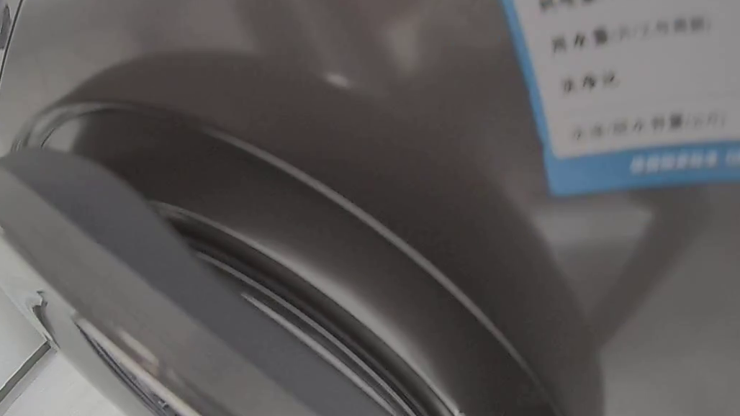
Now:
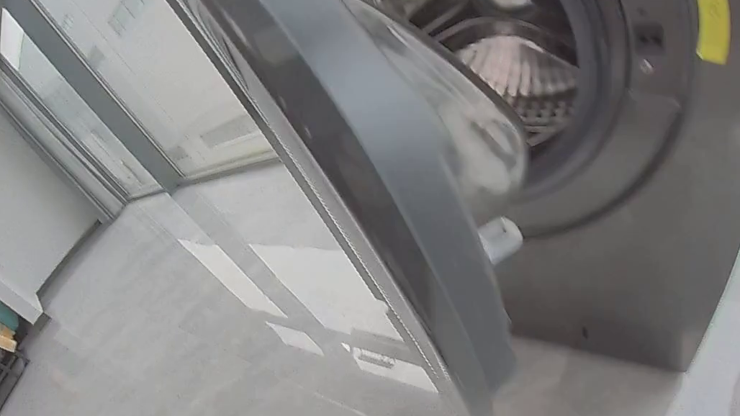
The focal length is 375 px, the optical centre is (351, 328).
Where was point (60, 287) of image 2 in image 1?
[5, 411]
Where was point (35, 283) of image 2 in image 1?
out of view
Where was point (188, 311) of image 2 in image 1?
out of view
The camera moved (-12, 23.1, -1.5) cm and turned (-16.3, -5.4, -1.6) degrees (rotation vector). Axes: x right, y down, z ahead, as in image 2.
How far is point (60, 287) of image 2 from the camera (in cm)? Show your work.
In image 1: (5, 411)
Lens distortion: too large to triangulate
Depth ≈ 281.4 cm
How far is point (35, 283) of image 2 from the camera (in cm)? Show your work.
In image 1: out of view, so can't triangulate
Depth ≈ 268.9 cm
